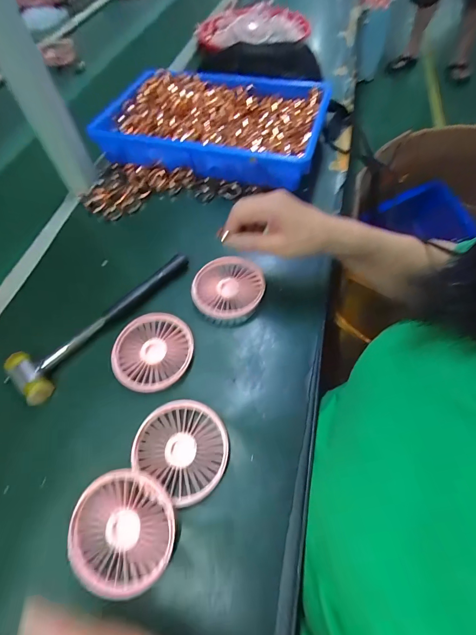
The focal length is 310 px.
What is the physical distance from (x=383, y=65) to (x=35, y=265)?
257.9 centimetres

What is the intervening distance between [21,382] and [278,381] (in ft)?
0.898

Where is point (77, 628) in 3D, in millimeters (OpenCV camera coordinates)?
(-105, 204, 204)

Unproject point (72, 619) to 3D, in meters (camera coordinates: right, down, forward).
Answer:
(-0.111, 0.201, 0.208)

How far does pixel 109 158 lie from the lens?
0.537m

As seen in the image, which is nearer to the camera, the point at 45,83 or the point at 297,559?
the point at 297,559

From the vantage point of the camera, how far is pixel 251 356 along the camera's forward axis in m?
0.355

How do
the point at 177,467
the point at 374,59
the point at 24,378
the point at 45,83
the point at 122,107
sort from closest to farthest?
the point at 177,467 → the point at 24,378 → the point at 45,83 → the point at 122,107 → the point at 374,59

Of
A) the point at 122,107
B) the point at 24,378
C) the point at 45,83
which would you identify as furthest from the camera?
the point at 122,107

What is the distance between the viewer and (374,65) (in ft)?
6.541

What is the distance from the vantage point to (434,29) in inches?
77.22

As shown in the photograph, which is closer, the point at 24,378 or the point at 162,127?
the point at 24,378

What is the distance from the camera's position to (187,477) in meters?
0.289

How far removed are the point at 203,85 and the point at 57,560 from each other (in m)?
0.736

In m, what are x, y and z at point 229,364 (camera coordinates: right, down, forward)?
(-0.010, 0.053, 0.350)

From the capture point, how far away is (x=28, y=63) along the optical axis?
1.190 feet

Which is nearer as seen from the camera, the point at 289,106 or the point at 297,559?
the point at 297,559

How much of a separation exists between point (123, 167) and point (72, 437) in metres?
0.426

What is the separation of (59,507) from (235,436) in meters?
0.209

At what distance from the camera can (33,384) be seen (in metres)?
0.325

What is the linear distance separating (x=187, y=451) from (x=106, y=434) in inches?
5.06

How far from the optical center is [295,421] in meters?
0.326

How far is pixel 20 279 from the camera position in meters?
0.412
